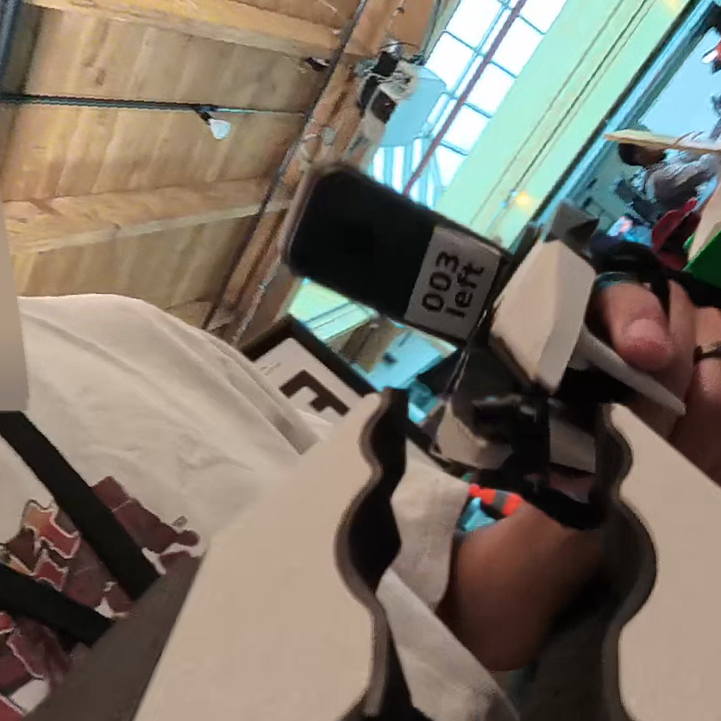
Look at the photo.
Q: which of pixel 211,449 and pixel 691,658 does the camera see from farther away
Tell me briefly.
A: Looks like pixel 211,449.
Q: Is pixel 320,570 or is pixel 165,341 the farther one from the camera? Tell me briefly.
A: Looks like pixel 165,341.
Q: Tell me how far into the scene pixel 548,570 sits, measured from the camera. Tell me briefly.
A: About 410 millimeters.
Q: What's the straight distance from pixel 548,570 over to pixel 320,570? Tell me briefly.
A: roughly 360 millimeters
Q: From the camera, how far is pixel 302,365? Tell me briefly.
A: Estimated at 930 millimeters.
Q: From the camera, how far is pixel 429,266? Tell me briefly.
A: I'd say 284 millimeters.
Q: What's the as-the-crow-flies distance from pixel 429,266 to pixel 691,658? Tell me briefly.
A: Best guess: 227 millimeters.
